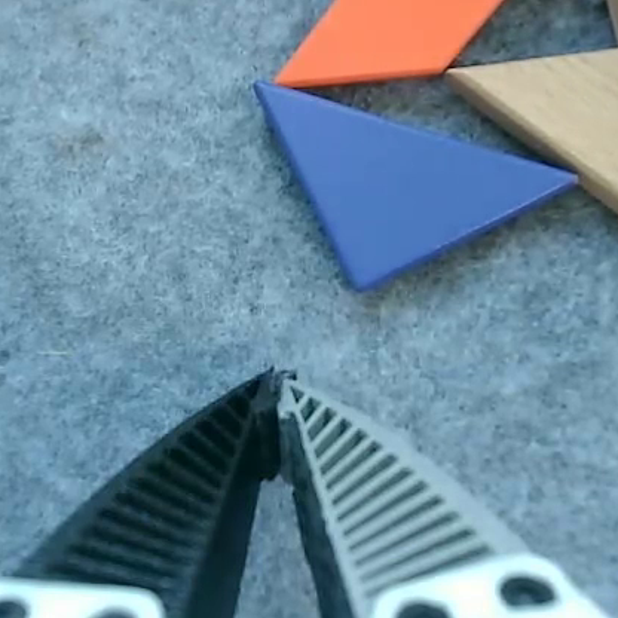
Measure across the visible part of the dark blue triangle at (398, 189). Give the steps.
Actual span ≈ 3.1 cm
Edge pixels: (369, 288), (417, 128)
Apparent span = √((417 − 369)² + (288 − 128)²) = 167 px
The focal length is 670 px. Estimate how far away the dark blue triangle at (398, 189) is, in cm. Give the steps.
Distance from the camera = focal length × actual span / apparent span = 670 × 3.1 / 167 = 12.4 cm
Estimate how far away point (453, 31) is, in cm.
12.8
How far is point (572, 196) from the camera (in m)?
0.132
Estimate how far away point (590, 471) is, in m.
0.127
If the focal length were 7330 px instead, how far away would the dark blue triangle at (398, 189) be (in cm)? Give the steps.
Distance from the camera = focal length × actual span / apparent span = 7330 × 3.1 / 167 = 136.1 cm
